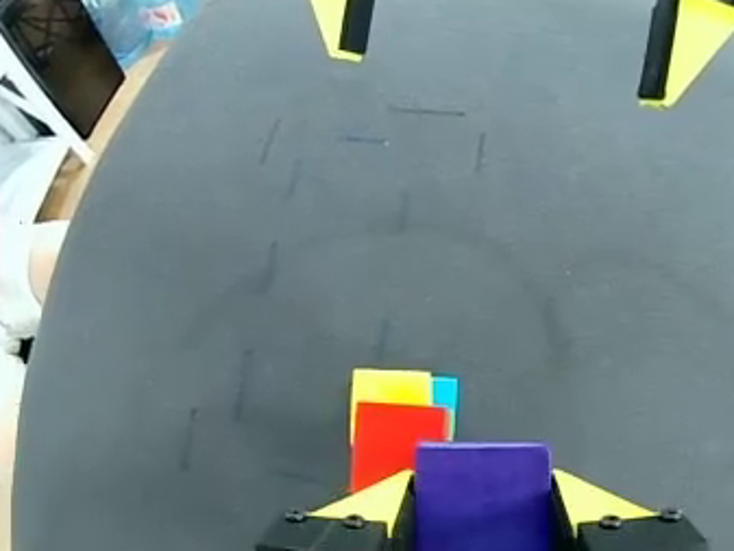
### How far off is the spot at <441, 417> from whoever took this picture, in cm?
14.1 centimetres or so.

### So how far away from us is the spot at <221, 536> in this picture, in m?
Roughly 0.239 metres.

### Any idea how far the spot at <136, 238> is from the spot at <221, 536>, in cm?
Approximately 22.3 centimetres.

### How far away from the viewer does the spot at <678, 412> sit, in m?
0.224 metres or so.

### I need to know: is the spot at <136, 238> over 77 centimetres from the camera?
no

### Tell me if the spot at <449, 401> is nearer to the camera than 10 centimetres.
no

